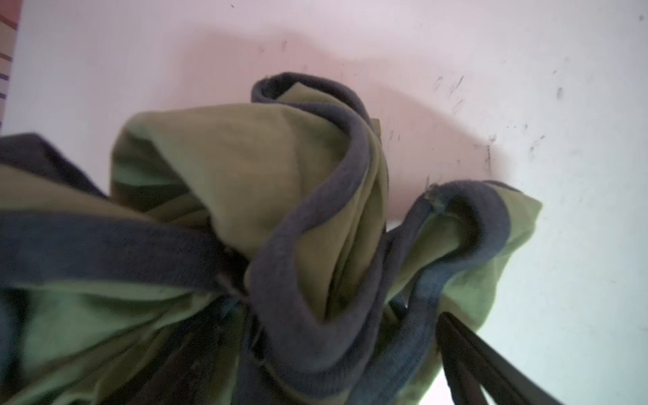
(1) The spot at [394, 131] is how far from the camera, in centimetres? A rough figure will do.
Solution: 14 cm
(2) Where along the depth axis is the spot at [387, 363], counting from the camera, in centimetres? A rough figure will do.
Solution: 10 cm
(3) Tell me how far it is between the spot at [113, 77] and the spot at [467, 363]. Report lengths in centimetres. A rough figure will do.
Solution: 23 cm
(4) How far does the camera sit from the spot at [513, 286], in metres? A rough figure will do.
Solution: 0.14 m
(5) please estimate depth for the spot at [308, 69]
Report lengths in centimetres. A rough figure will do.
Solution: 14 cm
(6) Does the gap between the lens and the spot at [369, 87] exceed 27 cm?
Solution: no
